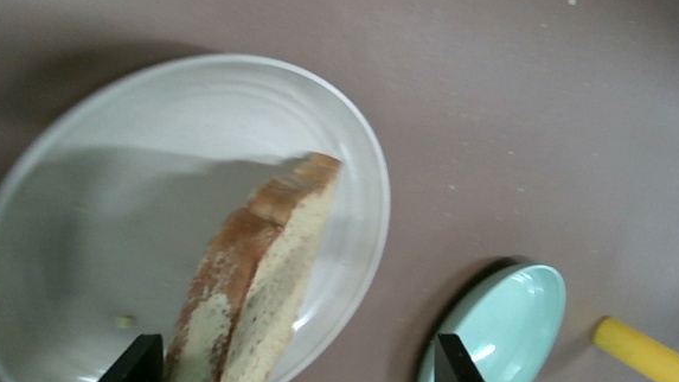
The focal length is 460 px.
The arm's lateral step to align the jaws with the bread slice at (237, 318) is 0.7 in left.
